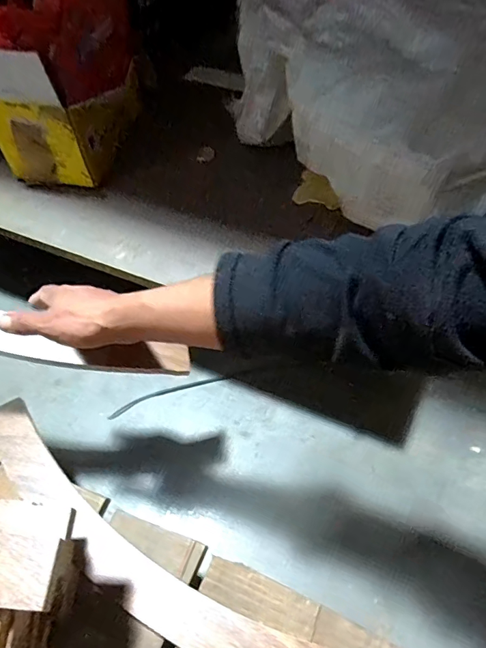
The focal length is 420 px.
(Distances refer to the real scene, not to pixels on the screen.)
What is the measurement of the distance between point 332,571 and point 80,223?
0.57 metres

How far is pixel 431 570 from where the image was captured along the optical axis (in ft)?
1.58

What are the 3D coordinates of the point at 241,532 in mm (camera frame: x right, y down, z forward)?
(-1, 267, 506)

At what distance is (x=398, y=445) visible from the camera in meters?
0.57

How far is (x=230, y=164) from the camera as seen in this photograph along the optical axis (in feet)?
2.40

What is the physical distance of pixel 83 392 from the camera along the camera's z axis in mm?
638

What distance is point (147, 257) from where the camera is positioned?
23.22 inches

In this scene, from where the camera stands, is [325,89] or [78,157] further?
[78,157]

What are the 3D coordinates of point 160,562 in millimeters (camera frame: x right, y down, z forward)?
(-81, 232, 380)

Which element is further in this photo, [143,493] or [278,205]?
[278,205]

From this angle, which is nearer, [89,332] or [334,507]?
[89,332]

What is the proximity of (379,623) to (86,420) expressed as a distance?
0.47 m

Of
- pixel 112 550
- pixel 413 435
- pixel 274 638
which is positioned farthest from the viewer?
pixel 413 435

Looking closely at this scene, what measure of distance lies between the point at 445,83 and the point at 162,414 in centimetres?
53.7

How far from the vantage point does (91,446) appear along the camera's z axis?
0.58 metres

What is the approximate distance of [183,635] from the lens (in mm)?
338

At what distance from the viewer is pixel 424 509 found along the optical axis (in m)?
0.53

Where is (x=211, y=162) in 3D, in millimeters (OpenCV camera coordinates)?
(-50, -248, 724)

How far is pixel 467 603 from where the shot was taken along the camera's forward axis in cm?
45.2

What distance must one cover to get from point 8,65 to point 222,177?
304mm

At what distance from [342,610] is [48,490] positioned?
362mm

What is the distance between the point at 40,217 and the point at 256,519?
0.52 metres

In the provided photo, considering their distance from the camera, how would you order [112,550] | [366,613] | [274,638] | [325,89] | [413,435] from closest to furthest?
1. [274,638]
2. [112,550]
3. [366,613]
4. [325,89]
5. [413,435]
